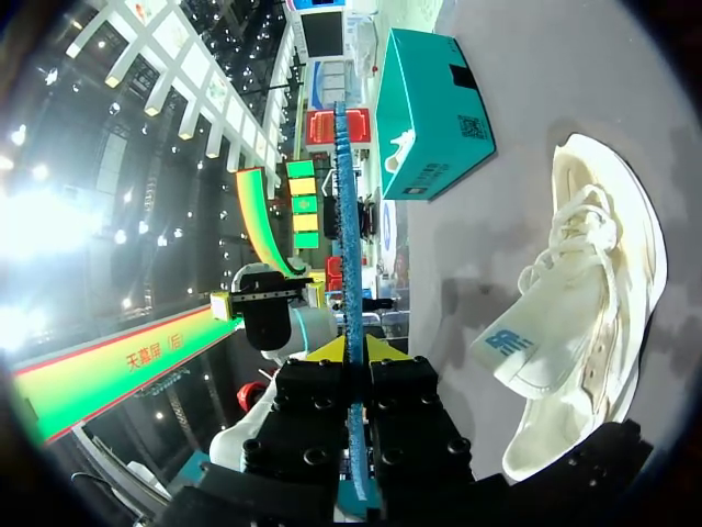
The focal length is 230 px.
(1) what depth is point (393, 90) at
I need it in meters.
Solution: 0.516 m
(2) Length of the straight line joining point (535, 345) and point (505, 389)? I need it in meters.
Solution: 0.289 m
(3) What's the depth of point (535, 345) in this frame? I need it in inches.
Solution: 3.2 in
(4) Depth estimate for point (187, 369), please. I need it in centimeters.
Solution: 444.0 cm
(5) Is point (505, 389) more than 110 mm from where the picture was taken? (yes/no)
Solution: yes
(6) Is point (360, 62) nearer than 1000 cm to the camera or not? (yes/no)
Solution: yes
